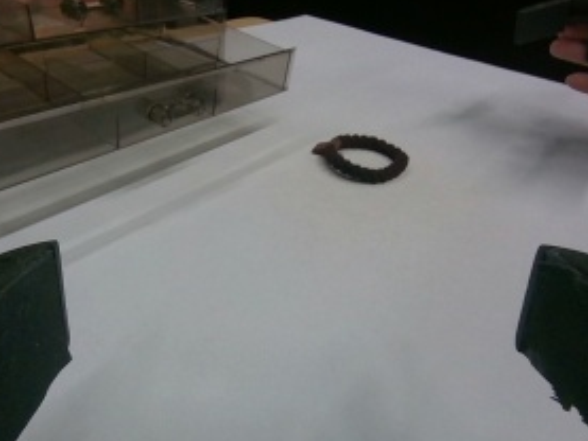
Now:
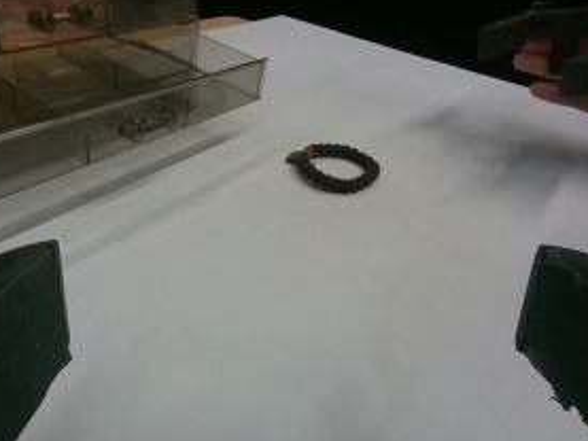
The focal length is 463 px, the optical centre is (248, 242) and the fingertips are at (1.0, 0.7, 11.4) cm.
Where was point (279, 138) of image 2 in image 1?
[306, 130]
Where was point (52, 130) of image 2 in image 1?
[83, 112]
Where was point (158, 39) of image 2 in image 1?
[186, 36]
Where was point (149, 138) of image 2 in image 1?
[178, 125]
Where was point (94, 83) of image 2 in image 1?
[124, 75]
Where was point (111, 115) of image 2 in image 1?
[141, 102]
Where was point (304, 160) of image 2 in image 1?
[331, 151]
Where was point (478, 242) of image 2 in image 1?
[511, 231]
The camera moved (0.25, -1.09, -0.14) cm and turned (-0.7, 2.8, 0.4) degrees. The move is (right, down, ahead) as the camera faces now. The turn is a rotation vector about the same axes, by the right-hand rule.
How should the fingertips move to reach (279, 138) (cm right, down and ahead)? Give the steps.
Same point in image 1: (306, 130)
Lens distortion: small
Without the rotation = (306, 130) rotated by (0.7, -2.8, -0.4) degrees = (282, 124)
Shift in y = 124 - 138 = -14 px
Pixels from centre = 124 - 242 = -118 px
Depth = (focal length * move down - pixels from centre * move ahead) / shift = (463 * (-1.09) - (-118) * (-0.14)) / (-14) = (-504.67 - 16.52) / (-14) = -521.19 / (-14) = 37.2 cm
Right of the camera = (x - centre x) * depth / focal length = (279 - 248) * 37.2 / 463 = 2.5 cm
Down from the camera = (y - centre y) * depth / focal length = (138 - 242) * 37.2 / 463 = -8.4 cm
Offset = (right, down, depth) - fingertips = (2.5, -8.4, 37.2) - (1.0, 0.7, 11.4) = (1.5, -9.1, 25.8) cm
Would the fingertips close on that exact spot? no
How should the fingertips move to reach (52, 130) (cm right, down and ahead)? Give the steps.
Same point in image 1: (83, 112)
Lens distortion: small
Without the rotation = (83, 112) rotated by (0.7, -2.8, -0.4) degrees = (55, 105)
Shift in y = 105 - 130 = -25 px
Pixels from centre = 105 - 242 = -137 px
Depth = (focal length * move down - pixels from centre * move ahead) / shift = (463 * (-1.09) - (-137) * (-0.14)) / (-25) = (-504.67 - 19.18) / (-25) = -523.85 / (-25) = 21.0 cm
Right of the camera = (x - centre x) * depth / focal length = (52 - 248) * 21.0 / 463 = -8.9 cm
Down from the camera = (y - centre y) * depth / focal length = (130 - 242) * 21.0 / 463 = -5.1 cm
Offset = (right, down, depth) - fingertips = (-8.9, -5.1, 21.0) - (1.0, 0.7, 11.4) = (-9.9, -5.8, 9.6) cm
Would the fingertips close on that exact spot? no
